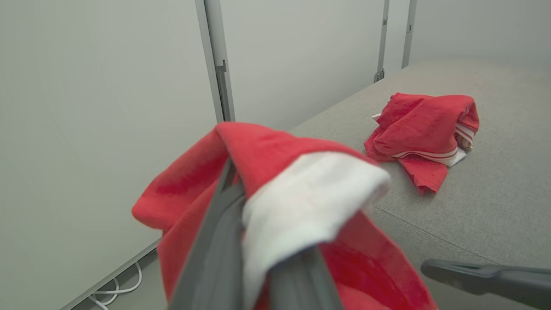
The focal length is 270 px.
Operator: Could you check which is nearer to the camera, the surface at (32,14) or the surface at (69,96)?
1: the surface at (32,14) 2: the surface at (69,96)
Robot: 1
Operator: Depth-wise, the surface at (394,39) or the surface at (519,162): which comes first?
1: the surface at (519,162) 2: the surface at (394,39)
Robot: 1
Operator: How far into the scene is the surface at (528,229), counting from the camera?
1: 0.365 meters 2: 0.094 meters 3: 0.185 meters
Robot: 1
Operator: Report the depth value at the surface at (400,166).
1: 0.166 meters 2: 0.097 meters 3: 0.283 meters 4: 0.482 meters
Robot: 4
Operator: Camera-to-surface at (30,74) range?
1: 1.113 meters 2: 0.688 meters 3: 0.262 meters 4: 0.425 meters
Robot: 4
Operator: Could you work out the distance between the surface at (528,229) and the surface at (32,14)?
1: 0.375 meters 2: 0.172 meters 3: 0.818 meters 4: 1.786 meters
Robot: 3
